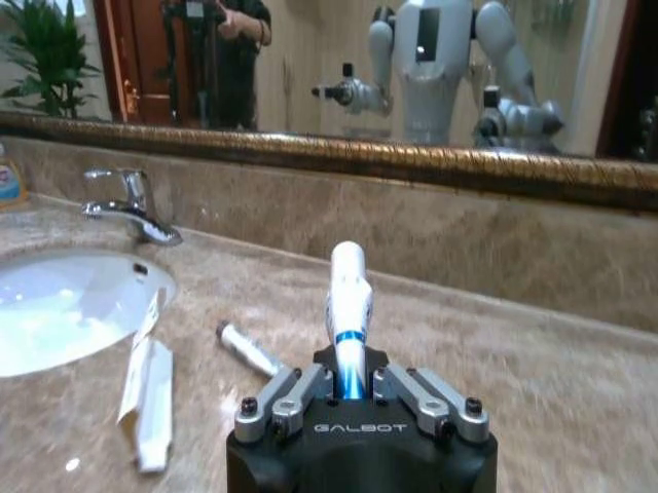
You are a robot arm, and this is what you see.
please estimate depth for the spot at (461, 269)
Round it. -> 55 cm
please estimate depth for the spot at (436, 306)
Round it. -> 53 cm
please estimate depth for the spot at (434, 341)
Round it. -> 46 cm
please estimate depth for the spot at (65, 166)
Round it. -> 91 cm
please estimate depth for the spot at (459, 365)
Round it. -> 42 cm
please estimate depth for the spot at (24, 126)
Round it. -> 92 cm
